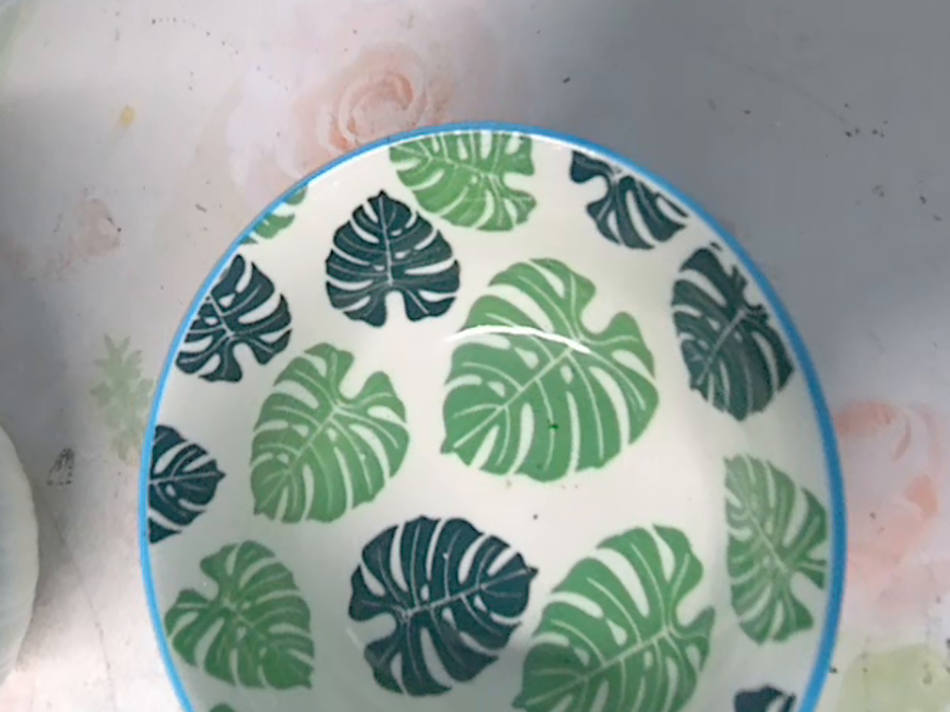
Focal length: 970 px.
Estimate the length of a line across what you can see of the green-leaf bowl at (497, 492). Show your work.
Actual span ≈ 12.4 cm
Edges: (127, 525), (848, 525)
Span in pixels = 848 − 127 = 721 px
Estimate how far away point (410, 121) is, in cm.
27.5
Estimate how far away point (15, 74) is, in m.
0.339
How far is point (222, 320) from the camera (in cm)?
19.4
